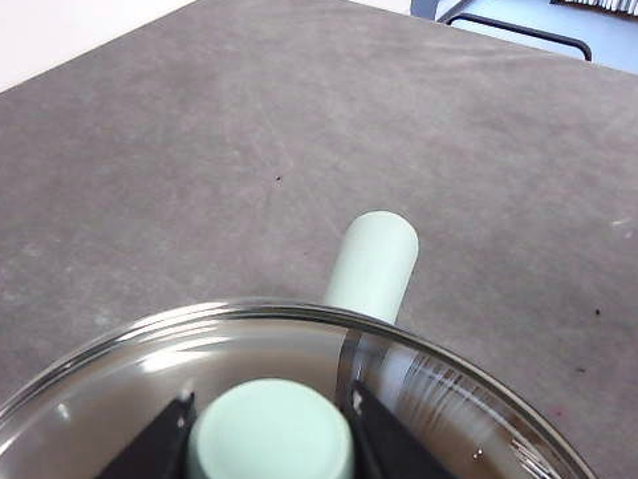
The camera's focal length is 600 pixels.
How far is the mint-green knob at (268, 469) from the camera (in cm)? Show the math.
Real span ≈ 2.4 cm
Opposite edges: (187, 469), (352, 469)
Span in pixels = 352 − 187 = 165 px
Distance = focal length × real span ÷ span in pixels = 600 × 2.4 ÷ 165 = 8.7 cm
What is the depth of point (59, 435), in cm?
11.0
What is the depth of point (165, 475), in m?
0.080
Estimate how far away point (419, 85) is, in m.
0.600
